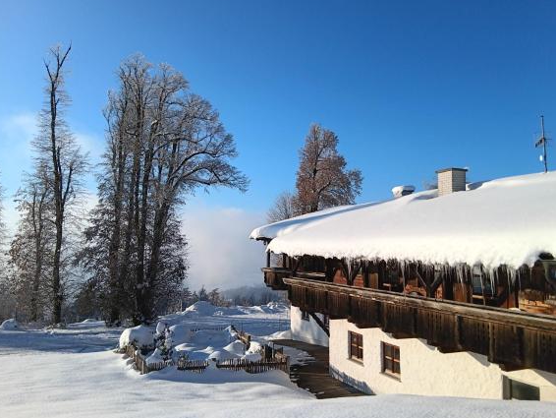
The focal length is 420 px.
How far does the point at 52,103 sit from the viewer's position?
90.5 ft

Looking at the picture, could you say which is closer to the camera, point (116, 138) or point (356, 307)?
point (356, 307)

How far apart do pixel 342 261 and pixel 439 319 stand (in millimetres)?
4283

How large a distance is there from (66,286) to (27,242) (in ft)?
14.0

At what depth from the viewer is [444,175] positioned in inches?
531

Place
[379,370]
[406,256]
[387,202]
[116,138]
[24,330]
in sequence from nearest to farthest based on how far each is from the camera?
[406,256], [379,370], [387,202], [24,330], [116,138]

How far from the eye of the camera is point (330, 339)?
16.3 meters

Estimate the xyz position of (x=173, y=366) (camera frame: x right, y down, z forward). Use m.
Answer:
(-3.76, 5.66, 15.29)

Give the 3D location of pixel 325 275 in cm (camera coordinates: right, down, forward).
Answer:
(158, 221, 1382)

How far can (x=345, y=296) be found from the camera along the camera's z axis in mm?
12137

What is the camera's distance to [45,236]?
2799 centimetres

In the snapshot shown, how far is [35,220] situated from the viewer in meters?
29.4

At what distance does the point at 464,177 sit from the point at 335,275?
17.5 feet

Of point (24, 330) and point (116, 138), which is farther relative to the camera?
point (116, 138)

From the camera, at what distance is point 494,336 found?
7.42 meters

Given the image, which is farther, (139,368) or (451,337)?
(139,368)

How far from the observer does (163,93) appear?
27.4m

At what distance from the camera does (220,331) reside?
23388mm

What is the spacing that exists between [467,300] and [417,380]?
3518mm

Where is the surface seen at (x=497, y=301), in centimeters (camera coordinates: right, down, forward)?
(433, 182, 814)

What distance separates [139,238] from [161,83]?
33.2 ft

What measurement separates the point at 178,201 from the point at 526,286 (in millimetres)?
22043

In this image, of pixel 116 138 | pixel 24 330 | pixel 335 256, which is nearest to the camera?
pixel 335 256
